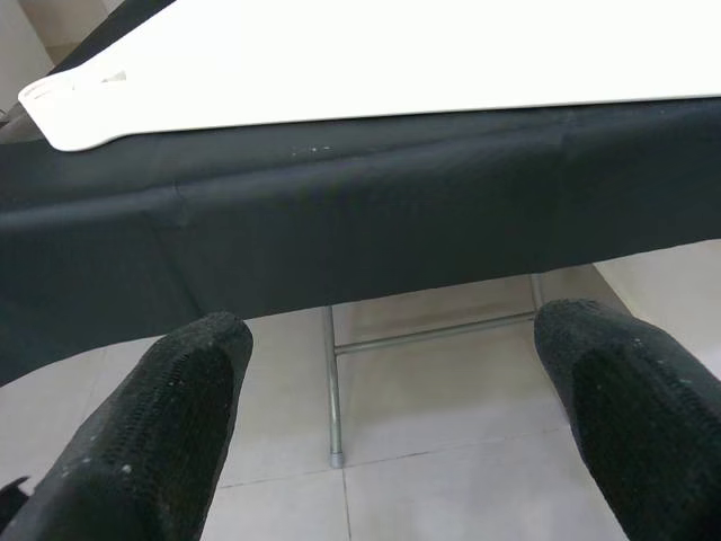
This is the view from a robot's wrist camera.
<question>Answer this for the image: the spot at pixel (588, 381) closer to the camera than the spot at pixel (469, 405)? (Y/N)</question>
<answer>Y</answer>
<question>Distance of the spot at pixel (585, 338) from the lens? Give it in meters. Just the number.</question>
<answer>0.080</answer>
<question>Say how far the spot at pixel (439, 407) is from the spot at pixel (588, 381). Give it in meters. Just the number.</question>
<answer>0.870</answer>
